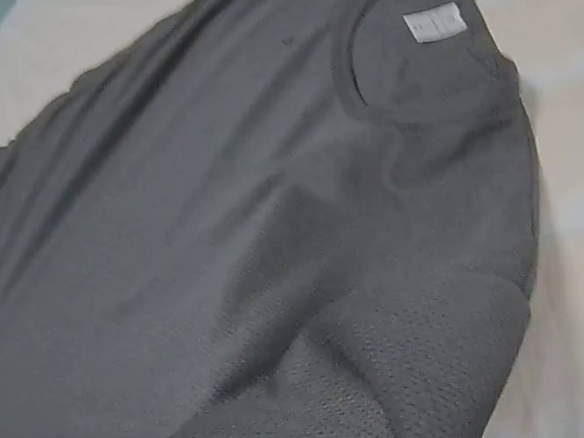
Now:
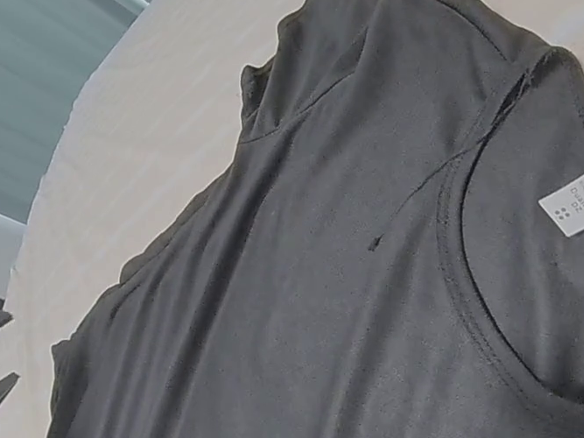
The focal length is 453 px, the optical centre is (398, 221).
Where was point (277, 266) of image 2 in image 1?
[207, 67]
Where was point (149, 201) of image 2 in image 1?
[101, 39]
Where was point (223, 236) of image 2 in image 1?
[168, 49]
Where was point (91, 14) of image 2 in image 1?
out of view
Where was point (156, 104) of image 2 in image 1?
out of view
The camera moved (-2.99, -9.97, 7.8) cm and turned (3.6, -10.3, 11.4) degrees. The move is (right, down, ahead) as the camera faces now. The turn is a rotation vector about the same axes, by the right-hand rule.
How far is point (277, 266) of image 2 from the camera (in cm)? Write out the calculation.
Match in image 1: (207, 67)
Lens distortion: too large to triangulate
Depth ~ 27.4 cm
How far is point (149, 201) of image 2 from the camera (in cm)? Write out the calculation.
Match in image 1: (101, 39)
Lens distortion: too large to triangulate
Depth ~ 46.0 cm
